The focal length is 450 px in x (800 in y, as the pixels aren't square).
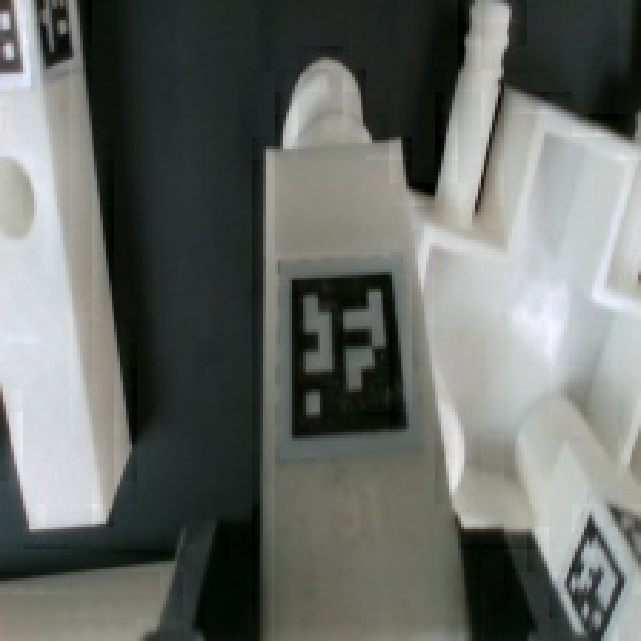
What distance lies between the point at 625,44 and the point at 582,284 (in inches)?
2.16

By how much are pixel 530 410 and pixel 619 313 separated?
1.75 inches

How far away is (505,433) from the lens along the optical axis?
0.21 meters

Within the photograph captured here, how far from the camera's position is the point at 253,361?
7.92 inches

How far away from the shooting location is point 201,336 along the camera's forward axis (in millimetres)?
197

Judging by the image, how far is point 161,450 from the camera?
0.21 meters

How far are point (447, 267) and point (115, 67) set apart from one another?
13.9 centimetres

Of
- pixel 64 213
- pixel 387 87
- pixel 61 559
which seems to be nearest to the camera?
pixel 64 213

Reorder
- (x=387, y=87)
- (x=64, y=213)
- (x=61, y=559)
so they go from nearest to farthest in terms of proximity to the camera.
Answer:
(x=64, y=213) → (x=387, y=87) → (x=61, y=559)

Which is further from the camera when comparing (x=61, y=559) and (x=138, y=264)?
(x=61, y=559)

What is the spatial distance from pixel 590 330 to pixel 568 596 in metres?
0.07

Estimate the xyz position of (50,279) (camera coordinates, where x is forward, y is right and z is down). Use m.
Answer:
(0.158, -0.096, -0.007)

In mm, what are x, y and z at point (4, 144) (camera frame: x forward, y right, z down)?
(146, -104, -31)

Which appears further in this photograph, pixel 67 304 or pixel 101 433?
pixel 101 433

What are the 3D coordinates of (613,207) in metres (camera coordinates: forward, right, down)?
(0.167, 0.106, -0.022)

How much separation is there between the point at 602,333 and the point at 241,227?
16.2 cm

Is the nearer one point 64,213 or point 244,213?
point 64,213

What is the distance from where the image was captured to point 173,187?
0.18 meters

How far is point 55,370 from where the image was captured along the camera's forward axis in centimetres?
16.6

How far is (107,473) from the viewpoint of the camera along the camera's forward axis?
0.18m

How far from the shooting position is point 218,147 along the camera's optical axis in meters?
0.18

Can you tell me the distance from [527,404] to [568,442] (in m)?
0.03

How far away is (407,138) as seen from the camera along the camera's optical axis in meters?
0.18
